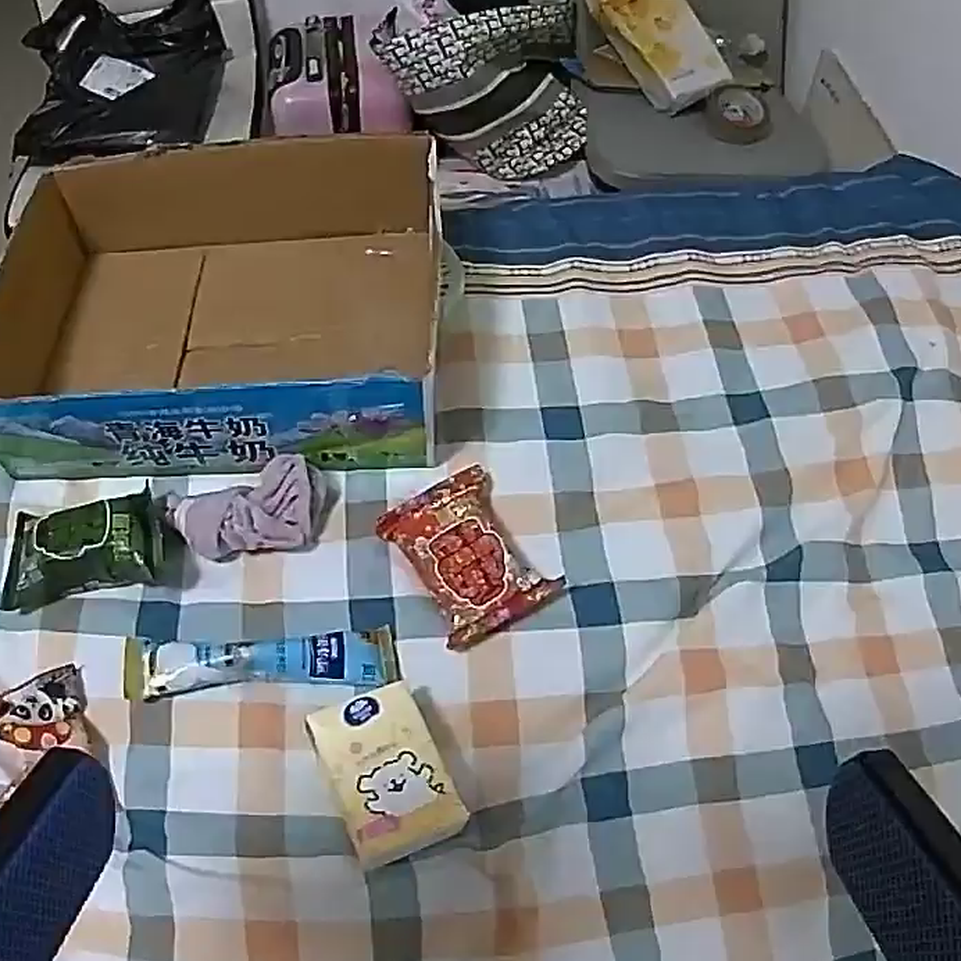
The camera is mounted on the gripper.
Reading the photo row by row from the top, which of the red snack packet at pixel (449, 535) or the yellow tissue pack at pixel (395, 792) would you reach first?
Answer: the red snack packet
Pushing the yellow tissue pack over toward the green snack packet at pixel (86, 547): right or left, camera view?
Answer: left
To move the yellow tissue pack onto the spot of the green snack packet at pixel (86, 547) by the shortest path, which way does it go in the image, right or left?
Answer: left
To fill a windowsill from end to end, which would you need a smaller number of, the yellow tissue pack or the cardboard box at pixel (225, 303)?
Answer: the cardboard box
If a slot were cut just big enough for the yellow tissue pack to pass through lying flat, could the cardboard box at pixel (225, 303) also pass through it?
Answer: no
